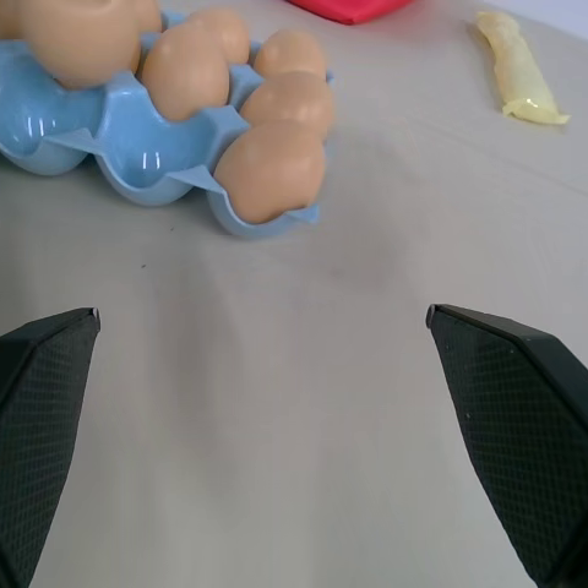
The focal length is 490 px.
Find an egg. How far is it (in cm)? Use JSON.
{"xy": [271, 170], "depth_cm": 16.4}
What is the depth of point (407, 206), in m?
0.239
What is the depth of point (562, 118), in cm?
34.0
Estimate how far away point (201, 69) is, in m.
0.189
